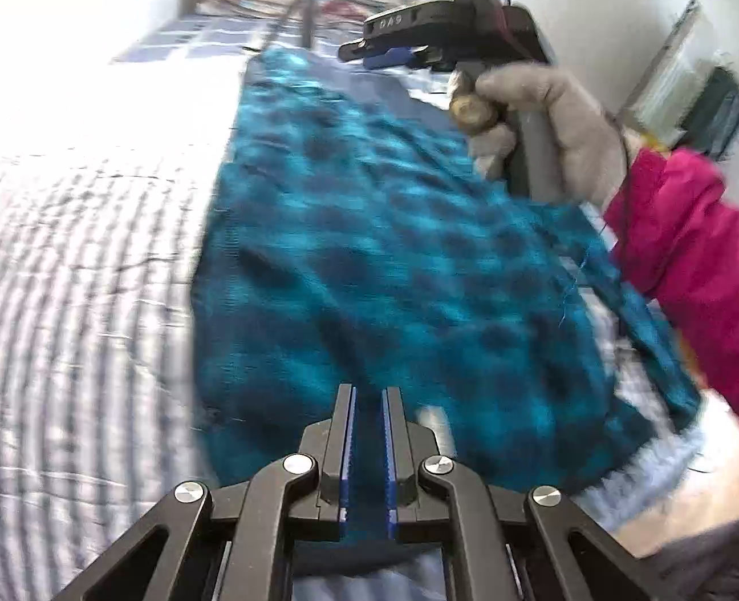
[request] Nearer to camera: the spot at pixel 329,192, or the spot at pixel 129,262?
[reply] the spot at pixel 129,262
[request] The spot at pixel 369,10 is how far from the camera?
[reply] 89.6 centimeters
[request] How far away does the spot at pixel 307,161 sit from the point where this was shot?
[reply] 30.1 centimeters
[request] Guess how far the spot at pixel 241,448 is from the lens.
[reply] 15.2 centimeters
